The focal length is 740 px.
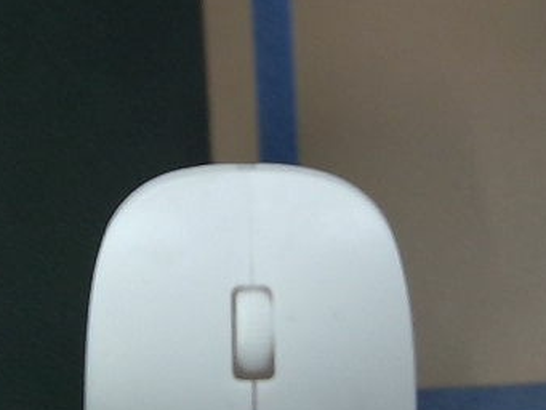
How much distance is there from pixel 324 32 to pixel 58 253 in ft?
0.283

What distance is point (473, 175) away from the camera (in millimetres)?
197

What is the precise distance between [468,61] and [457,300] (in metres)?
0.061

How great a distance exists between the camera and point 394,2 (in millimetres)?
191

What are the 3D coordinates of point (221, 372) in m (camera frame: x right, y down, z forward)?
(-0.009, 0.030, 0.132)

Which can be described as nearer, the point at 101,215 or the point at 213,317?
the point at 213,317

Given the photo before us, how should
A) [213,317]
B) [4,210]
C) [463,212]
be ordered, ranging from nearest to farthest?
[213,317] < [4,210] < [463,212]

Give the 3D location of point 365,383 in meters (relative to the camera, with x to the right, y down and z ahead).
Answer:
(0.017, 0.032, 0.137)

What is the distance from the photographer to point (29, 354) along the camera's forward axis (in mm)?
182

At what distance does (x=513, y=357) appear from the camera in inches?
7.99

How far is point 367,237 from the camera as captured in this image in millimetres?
140

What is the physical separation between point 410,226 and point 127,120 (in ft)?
0.252

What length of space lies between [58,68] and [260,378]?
9.3cm

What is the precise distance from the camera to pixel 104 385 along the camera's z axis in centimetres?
13.0

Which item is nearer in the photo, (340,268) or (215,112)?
(340,268)

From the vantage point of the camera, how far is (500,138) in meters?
0.198

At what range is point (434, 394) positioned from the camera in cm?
20.0

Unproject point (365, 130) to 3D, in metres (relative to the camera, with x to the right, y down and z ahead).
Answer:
(0.023, -0.019, 0.192)

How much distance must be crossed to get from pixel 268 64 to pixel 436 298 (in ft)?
0.243

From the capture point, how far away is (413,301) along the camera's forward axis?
0.647ft

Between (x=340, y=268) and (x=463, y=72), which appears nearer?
(x=340, y=268)

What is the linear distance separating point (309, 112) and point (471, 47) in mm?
44

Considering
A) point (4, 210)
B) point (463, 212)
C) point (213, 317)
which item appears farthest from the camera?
point (463, 212)
